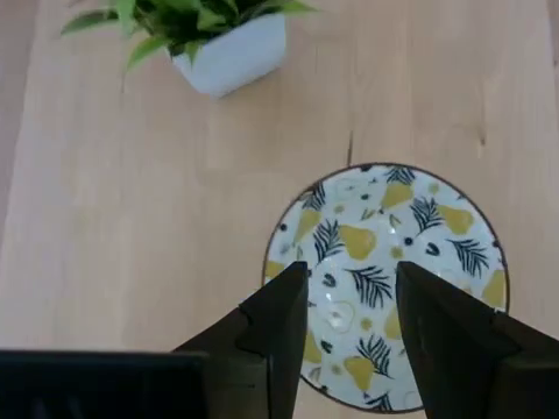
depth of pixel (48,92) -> 29.9 centimetres
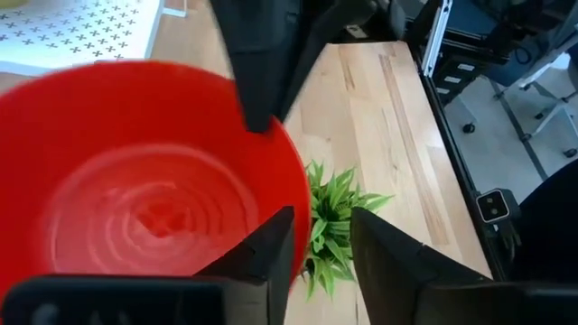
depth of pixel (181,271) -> 13.2 centimetres
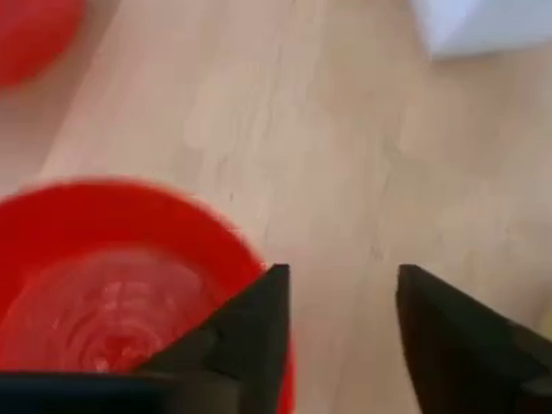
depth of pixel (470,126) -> 21.9 centimetres
